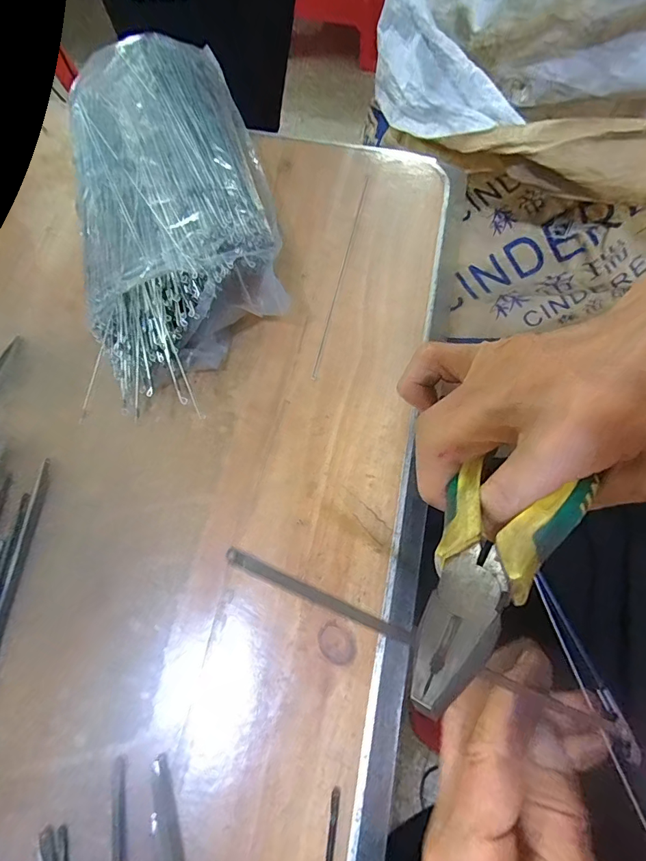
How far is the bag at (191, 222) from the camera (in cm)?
27.4
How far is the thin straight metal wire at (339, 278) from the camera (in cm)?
28.7
